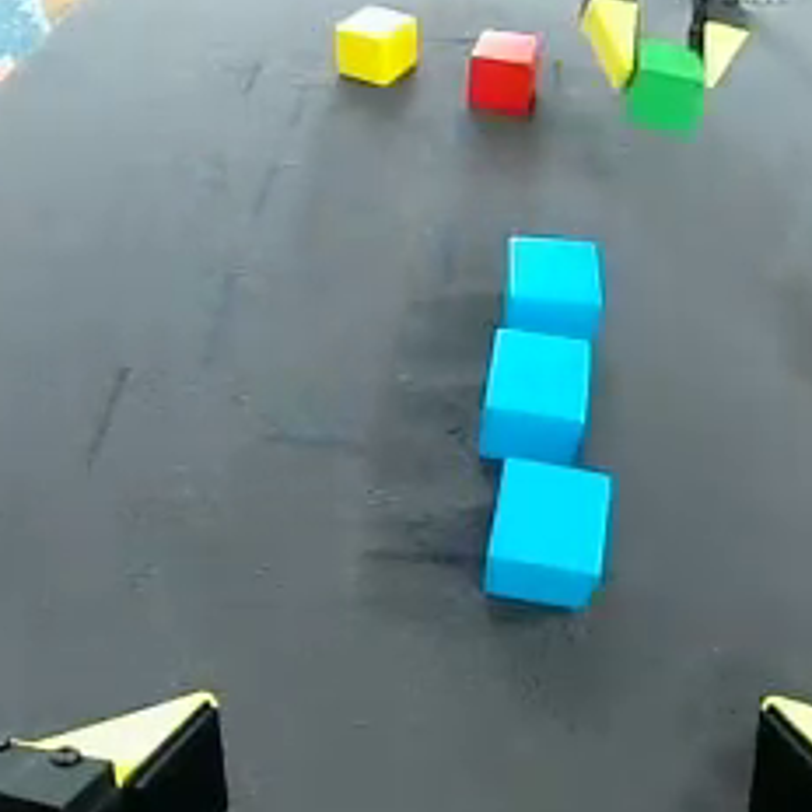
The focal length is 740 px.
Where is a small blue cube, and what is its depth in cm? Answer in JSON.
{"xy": [547, 530], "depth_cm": 19.4}
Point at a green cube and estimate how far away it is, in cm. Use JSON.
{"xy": [673, 75], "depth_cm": 27.2}
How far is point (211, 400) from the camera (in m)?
0.242
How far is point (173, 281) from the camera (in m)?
0.270
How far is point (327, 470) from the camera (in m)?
0.232
